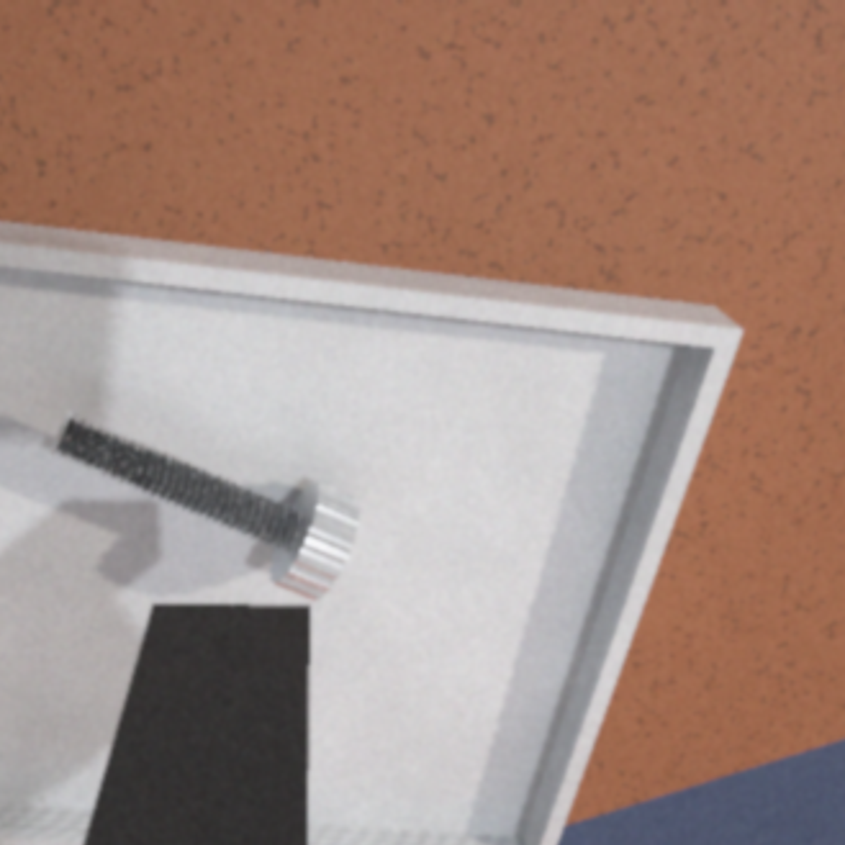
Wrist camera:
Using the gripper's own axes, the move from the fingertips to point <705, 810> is 122 mm right, 130 mm down and 98 mm forward.
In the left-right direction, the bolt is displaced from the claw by 7 mm right.
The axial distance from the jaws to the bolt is 69 mm.
